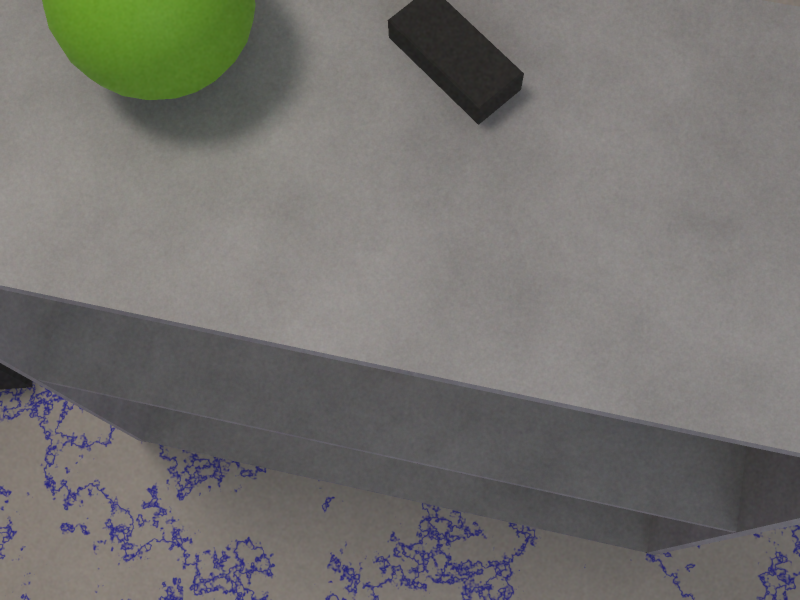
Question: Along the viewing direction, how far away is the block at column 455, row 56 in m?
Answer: Approximately 0.404 m

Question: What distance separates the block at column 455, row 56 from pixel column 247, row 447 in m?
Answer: Approximately 0.563 m

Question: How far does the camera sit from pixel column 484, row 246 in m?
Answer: Approximately 0.395 m

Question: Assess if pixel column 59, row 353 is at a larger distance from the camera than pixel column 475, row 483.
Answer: No

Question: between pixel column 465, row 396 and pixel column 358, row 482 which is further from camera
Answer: Pixel column 358, row 482

